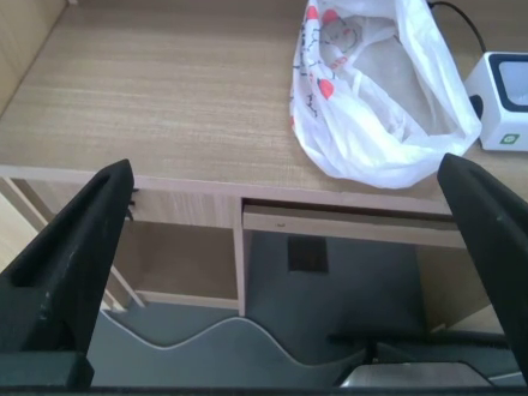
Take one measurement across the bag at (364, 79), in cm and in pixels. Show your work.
Physical size ≈ 20.4 cm
Endpoints: (290, 114), (445, 42)
Apparent size = √((445 − 290)² + (114 − 42)²) = 171 px
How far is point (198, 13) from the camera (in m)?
0.628
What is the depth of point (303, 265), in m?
1.141
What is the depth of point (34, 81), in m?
0.536
